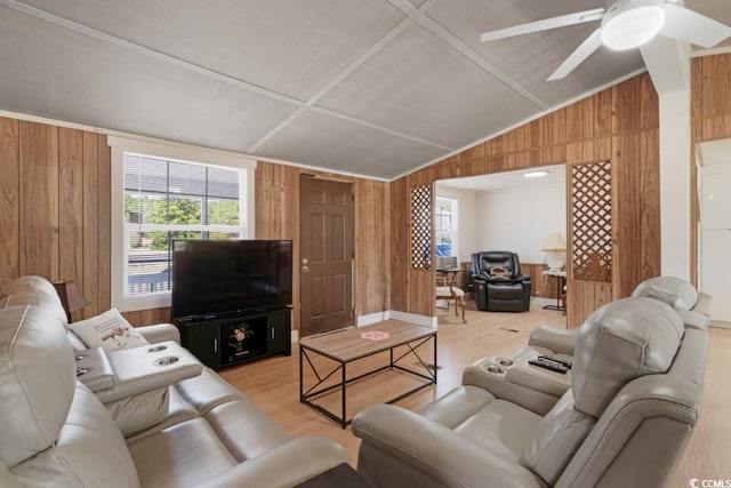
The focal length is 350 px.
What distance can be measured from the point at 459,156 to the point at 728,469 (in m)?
3.81

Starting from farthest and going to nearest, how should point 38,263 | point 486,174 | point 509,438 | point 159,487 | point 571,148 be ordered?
point 486,174
point 571,148
point 38,263
point 509,438
point 159,487

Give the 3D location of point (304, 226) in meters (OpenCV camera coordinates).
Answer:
(-0.79, -0.22, 4.49)

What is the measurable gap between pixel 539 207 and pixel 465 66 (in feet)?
16.6

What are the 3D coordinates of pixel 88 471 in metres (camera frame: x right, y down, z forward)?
(-0.59, 0.48, 0.73)

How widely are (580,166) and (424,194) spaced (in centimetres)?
204

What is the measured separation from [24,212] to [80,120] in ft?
2.75

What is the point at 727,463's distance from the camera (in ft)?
6.18

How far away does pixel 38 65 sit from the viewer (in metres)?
2.22

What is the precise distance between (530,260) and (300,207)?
5.19 metres

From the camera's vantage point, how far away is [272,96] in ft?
9.62

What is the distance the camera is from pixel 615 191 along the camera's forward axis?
11.8 ft

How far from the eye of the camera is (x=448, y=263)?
24.0 ft

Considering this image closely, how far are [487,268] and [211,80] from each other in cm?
566

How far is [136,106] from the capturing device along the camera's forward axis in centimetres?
277

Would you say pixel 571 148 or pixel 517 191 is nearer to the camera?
pixel 571 148

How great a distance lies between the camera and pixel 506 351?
13.0ft

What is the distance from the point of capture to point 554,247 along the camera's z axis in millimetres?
6215

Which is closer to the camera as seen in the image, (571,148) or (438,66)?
(438,66)

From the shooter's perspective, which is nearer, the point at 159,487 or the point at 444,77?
the point at 159,487

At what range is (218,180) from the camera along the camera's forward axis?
12.5ft

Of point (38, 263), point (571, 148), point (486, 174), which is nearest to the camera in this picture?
point (38, 263)

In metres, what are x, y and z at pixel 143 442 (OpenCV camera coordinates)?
(-0.89, 0.80, 1.39)
